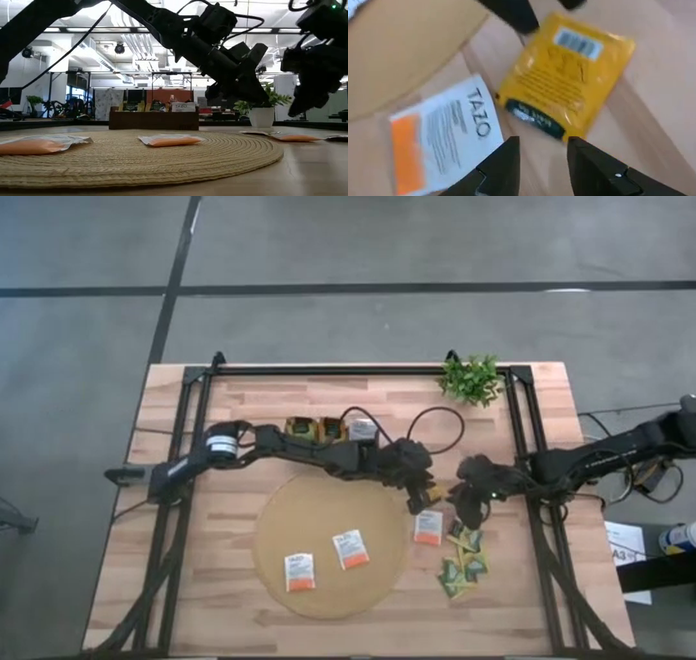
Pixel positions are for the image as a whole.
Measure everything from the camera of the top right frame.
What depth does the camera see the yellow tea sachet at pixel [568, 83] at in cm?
It's about 15cm away.

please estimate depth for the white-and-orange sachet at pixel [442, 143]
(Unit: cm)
I'd estimate 17cm.

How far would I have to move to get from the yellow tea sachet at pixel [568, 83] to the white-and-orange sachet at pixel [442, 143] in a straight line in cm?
It comes to 9cm.

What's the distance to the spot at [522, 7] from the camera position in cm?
Its depth is about 9cm.

